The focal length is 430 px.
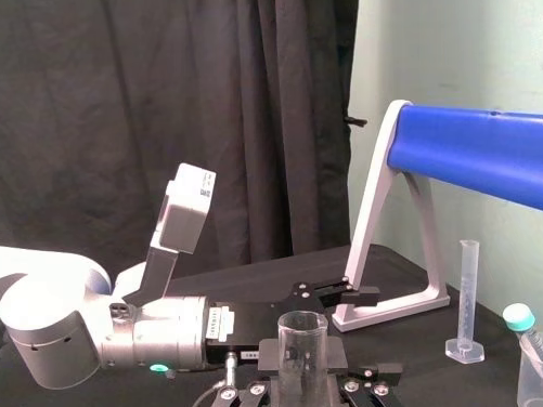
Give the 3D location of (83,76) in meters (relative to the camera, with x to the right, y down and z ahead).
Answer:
(-0.462, -0.315, 1.050)

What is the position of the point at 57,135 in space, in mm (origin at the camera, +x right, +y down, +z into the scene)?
(-539, -171, 1076)

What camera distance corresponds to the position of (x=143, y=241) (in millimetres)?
1175

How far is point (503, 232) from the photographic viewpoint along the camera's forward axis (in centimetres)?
85.5

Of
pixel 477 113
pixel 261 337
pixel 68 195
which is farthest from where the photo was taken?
pixel 68 195

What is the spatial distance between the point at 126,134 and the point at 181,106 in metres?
0.159

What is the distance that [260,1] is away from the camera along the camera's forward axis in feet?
2.943

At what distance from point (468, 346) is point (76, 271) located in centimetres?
41.1

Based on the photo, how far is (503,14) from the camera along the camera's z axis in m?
0.774

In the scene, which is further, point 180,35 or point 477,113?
point 180,35

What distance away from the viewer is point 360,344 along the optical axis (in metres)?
0.506

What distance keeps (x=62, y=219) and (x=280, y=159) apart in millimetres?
608

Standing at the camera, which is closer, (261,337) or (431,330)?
(261,337)

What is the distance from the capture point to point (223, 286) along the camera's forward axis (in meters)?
0.664

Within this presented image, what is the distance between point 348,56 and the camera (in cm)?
108.3

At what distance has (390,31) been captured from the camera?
1.115m

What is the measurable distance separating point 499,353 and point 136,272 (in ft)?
1.332

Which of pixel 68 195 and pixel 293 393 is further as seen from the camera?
pixel 68 195

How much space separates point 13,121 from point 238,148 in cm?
56.2

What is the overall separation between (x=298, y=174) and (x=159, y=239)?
2.114ft

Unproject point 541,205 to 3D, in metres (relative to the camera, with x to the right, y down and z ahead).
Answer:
(0.198, 0.001, 0.309)

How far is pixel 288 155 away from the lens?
35.25 inches

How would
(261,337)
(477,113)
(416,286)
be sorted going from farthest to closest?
(416,286) → (477,113) → (261,337)
